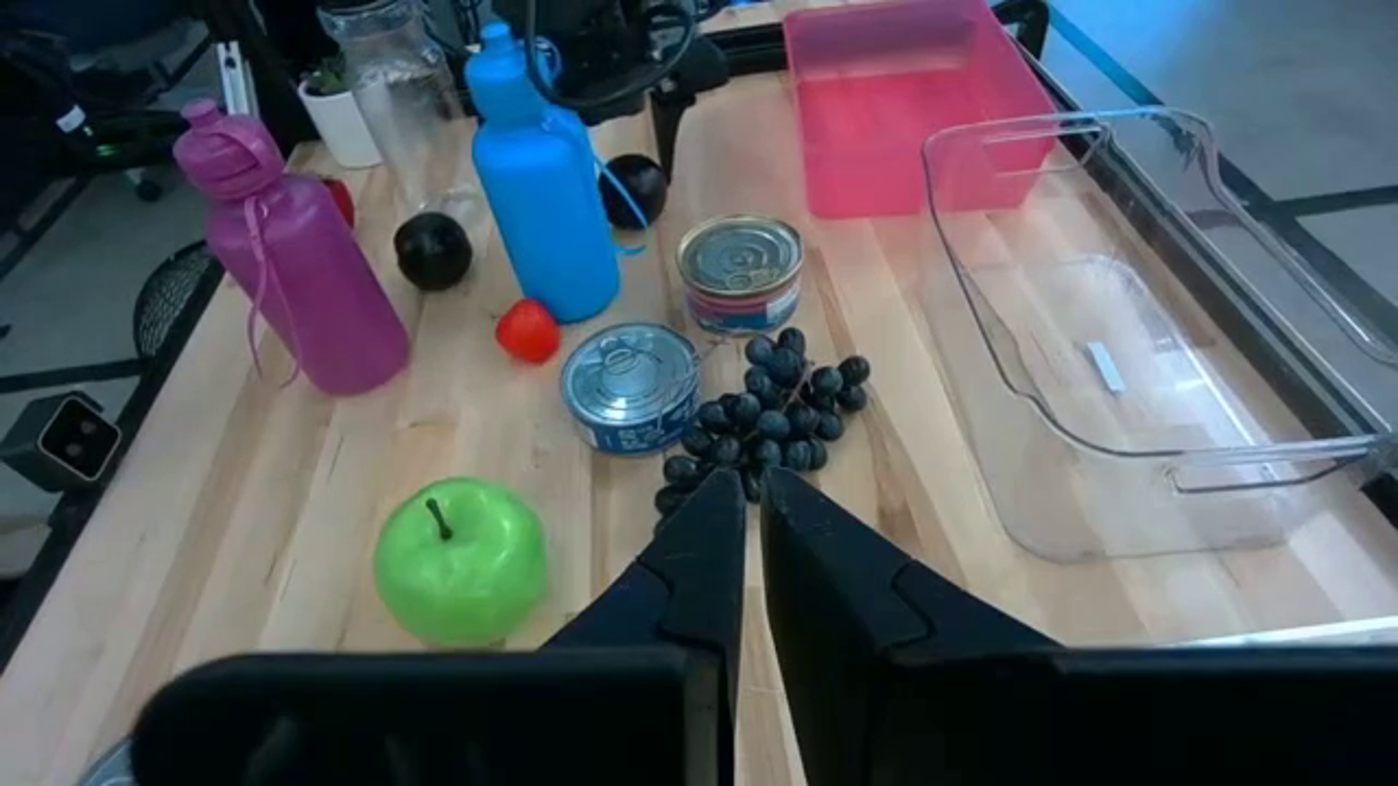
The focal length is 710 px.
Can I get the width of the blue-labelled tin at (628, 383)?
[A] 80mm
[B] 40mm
A
